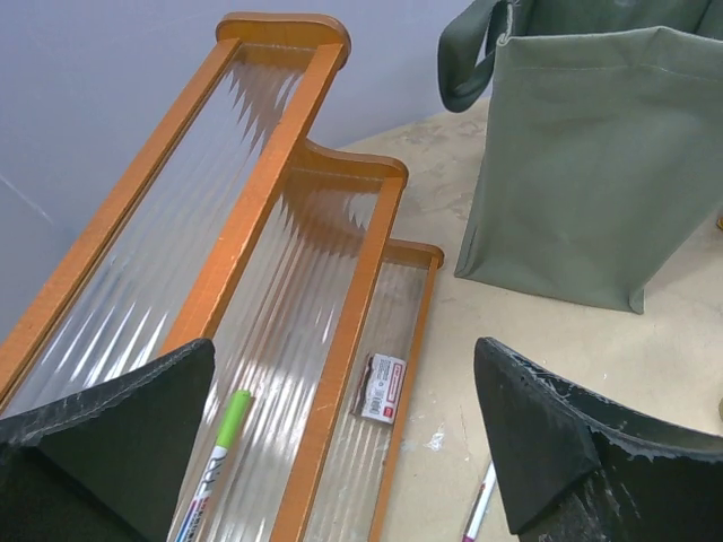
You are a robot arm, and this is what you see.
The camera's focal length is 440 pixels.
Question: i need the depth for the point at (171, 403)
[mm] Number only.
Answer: 115

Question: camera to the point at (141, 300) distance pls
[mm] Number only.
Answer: 243

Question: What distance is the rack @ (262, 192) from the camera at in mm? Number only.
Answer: 255

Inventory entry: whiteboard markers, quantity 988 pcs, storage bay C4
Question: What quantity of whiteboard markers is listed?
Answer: The listed quantity is 988 pcs.

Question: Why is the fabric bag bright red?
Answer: The fabric bag isn't red; it's a greyish green.

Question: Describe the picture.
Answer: A tiered rack with wooden edges and ribbed clear panels holds a green-capped marker and a small packaged item, beside a grey-green fabric bag and another pen on a beige surface, with dark gripper fingers in the foreground.

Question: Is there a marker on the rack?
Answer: Yes, there is.

